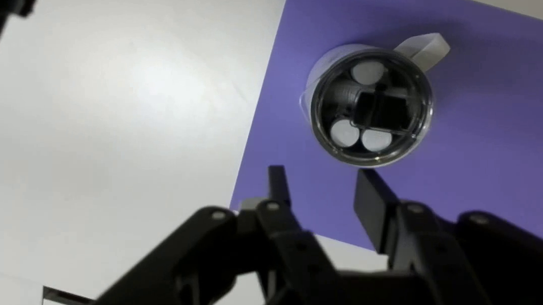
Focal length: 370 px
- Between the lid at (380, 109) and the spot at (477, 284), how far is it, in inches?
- 7.7 in
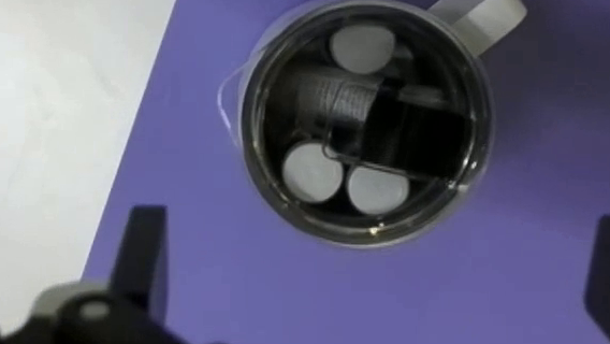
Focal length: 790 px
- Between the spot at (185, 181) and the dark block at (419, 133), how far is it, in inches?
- 5.5 in
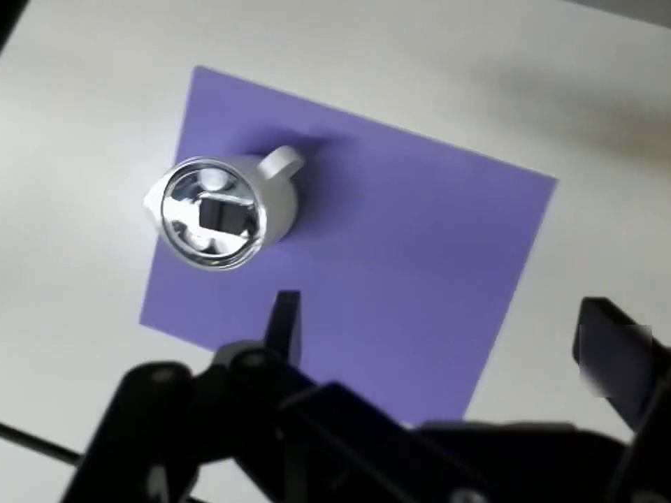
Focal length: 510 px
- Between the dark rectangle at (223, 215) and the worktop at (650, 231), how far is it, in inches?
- 13.7 in
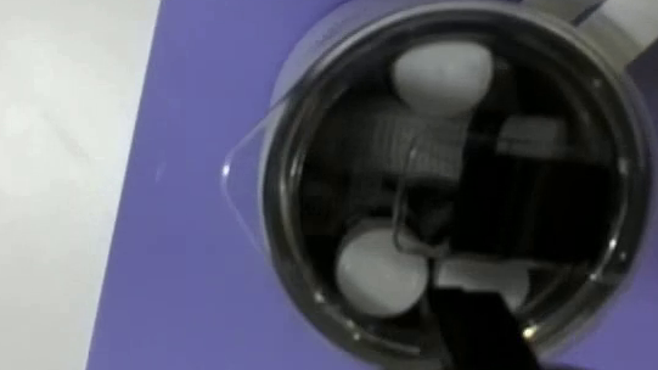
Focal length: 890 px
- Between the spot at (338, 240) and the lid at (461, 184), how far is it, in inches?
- 1.3 in
